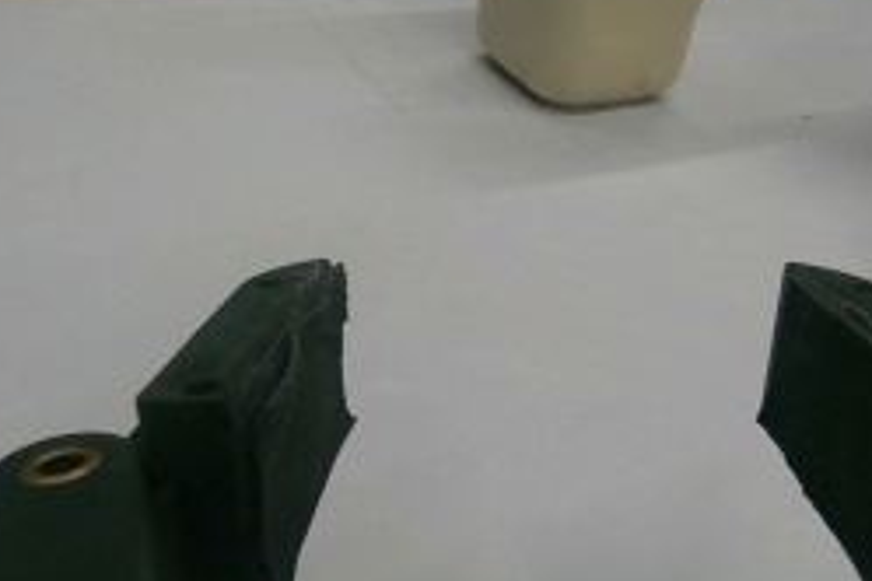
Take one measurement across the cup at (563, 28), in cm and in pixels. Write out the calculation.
Actual size ≈ 9.7 cm
Endpoints: (478, 28), (691, 28)
Size in the image = 691 - 478 = 213 px
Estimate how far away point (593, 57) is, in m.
0.321
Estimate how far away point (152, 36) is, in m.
0.338
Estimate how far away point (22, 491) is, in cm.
6.7
